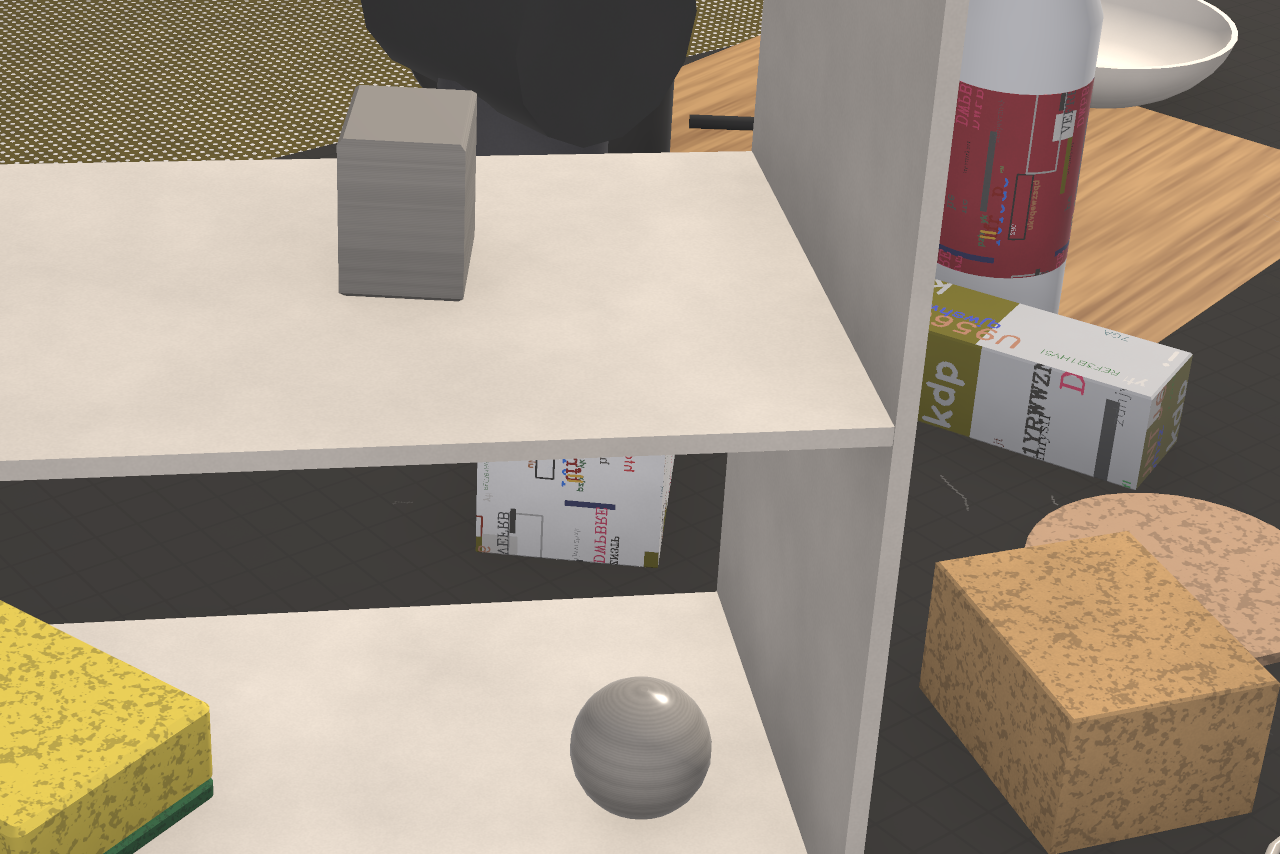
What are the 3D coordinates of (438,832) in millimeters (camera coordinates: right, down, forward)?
(-56, 113, 658)

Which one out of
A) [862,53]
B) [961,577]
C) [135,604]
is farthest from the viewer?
[135,604]

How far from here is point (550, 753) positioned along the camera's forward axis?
69.2 cm

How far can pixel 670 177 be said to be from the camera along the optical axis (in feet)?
2.215

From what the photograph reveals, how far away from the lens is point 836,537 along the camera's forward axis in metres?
0.612

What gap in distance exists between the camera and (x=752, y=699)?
720 millimetres

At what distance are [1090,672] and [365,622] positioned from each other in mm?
228

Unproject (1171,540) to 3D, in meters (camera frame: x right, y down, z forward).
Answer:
(0.183, 0.039, 0.815)

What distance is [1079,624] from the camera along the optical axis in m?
0.688

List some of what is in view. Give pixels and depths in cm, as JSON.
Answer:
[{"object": "block", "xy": [406, 193], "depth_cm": 58.4}, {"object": "box", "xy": [1095, 690], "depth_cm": 66.0}]

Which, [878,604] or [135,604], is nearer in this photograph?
[878,604]

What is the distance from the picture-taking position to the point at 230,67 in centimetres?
352.5

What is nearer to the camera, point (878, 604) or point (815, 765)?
point (878, 604)

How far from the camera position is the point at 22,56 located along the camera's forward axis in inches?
138.64

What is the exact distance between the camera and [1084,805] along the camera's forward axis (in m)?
0.665

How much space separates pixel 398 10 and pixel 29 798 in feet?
1.305

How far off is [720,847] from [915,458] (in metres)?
0.244

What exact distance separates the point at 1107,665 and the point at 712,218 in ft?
0.556
